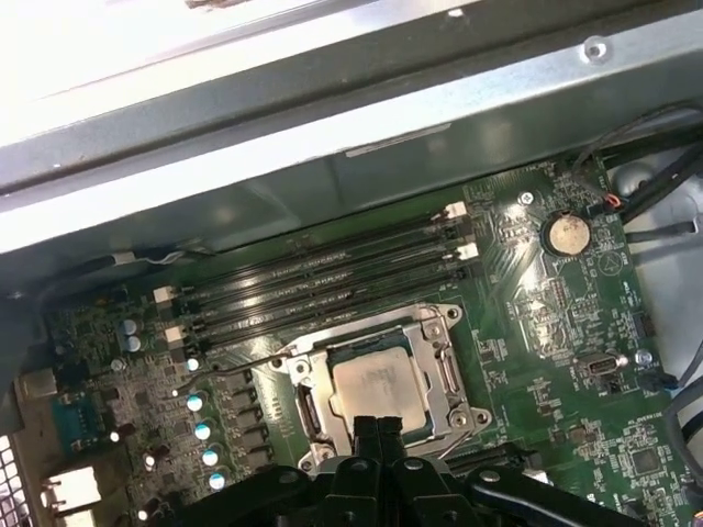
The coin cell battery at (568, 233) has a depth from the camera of 21.6 centimeters.
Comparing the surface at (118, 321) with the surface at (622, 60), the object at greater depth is the surface at (118, 321).
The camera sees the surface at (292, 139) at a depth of 7.7 centimeters.
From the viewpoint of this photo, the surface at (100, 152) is 7.7 centimeters away.
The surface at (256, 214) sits 17.0 centimeters from the camera.
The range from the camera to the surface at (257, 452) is 22.0 centimeters.
